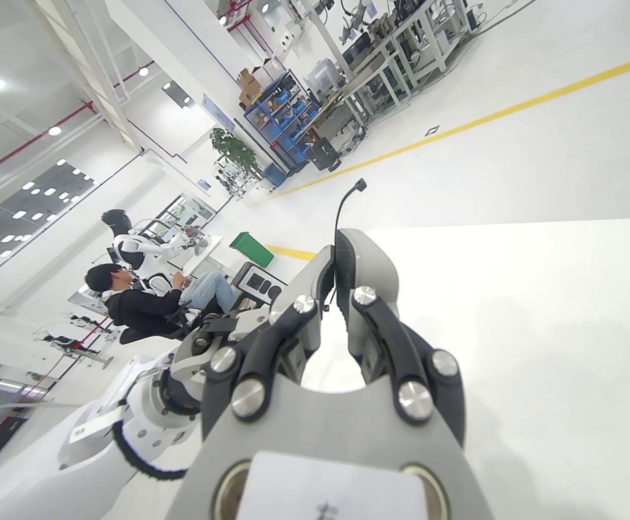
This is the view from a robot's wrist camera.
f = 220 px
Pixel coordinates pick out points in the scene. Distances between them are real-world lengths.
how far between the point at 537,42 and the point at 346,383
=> 3.14 metres.
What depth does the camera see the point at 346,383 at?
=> 0.34 metres.
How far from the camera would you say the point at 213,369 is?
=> 0.07 metres.
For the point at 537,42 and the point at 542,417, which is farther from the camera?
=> The point at 537,42.
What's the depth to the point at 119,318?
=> 1.56 metres.
